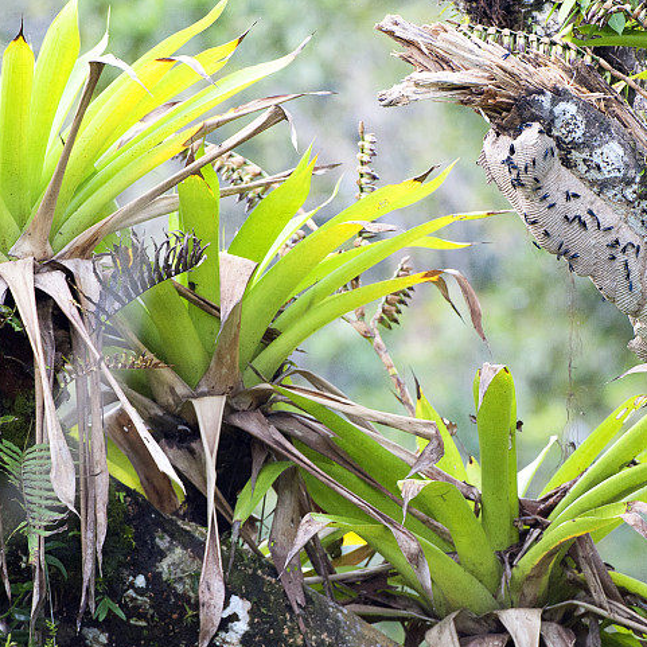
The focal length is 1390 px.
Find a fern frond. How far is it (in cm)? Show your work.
Pixel: (32, 484)
Edge pixels: (10, 441), (51, 531)
Size in pixels = √((51 - 10)² + (531 - 441)²) = 99 px
Physical size ≈ 9.4 cm
Depth = focal length · physical size / size in pixels = 1390 · 9.4 / 99 = 132.0 cm
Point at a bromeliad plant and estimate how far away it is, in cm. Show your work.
Pixel: (248, 327)
Edge pixels: (139, 488), (417, 178)
Size in pixels = √((417 - 139)² + (488 - 178)²) = 416 px
Physical size ≈ 45.8 cm
Depth = focal length · physical size / size in pixels = 1390 · 45.8 / 416 = 153.0 cm
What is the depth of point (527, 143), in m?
1.276
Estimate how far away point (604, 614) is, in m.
1.576
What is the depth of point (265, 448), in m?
1.535
